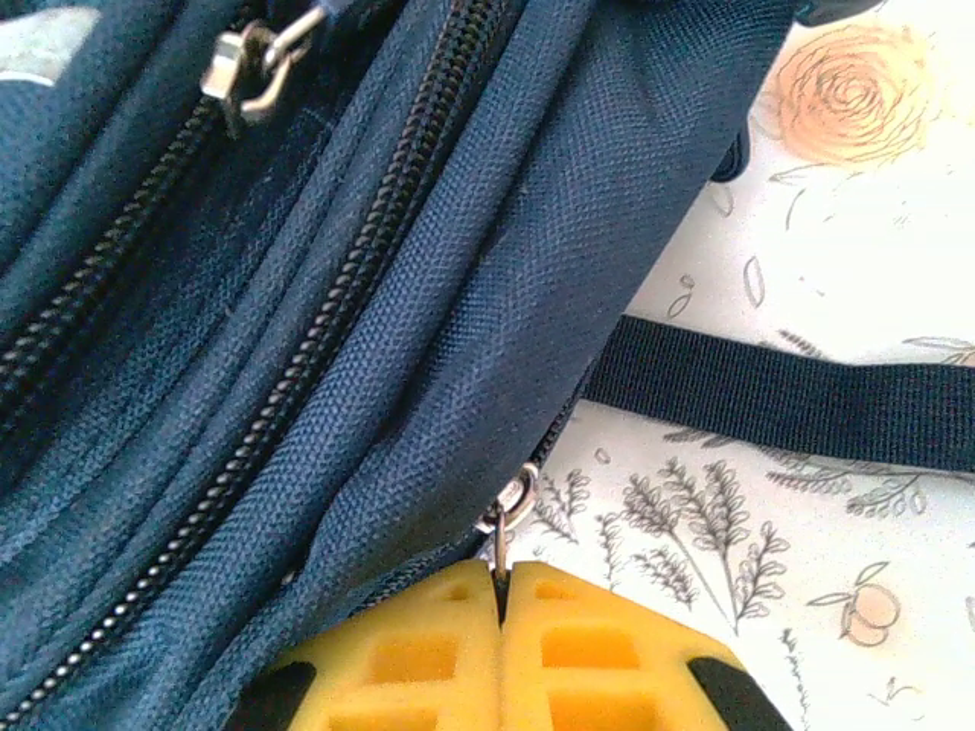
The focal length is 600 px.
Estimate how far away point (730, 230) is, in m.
0.155
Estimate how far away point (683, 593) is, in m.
0.141
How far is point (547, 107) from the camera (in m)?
0.077
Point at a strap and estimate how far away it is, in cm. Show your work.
Pixel: (899, 414)
Opposite edges: (777, 447), (790, 355)
Span in the image = sqrt((790 - 777)**2 + (447 - 355)**2) = 93 px
Physical span ~ 2.3 cm
Distance = focal length * physical span / span in the image = 600 * 2.3 / 93 = 14.8 cm
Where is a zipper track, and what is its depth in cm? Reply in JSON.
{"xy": [468, 38], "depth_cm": 7.1}
